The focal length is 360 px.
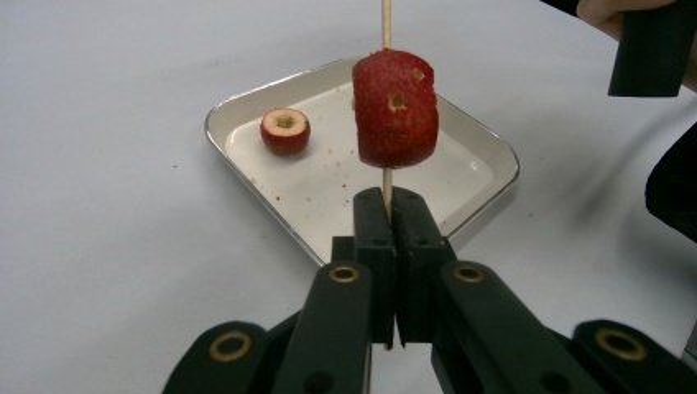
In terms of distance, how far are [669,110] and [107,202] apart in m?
0.44

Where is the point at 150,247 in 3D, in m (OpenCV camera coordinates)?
(-0.095, 0.024, 0.170)

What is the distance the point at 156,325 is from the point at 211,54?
0.21 metres

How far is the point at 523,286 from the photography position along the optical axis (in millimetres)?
184

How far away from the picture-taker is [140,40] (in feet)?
0.92

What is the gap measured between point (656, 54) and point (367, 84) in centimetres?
13.0

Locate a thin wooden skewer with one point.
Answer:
(387, 20)

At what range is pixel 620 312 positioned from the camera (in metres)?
0.18

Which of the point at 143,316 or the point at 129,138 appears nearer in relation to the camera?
the point at 143,316

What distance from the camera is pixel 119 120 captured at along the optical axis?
8.68 inches

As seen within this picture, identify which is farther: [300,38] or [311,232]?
[300,38]

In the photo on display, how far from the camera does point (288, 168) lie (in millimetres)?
210

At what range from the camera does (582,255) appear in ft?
0.66

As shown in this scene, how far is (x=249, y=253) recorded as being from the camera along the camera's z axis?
174mm

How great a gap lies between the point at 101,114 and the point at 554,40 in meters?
0.43

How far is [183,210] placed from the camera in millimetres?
185

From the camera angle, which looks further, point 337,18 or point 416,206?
point 337,18

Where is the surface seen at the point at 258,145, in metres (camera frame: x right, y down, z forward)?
(-0.055, -0.032, 0.219)
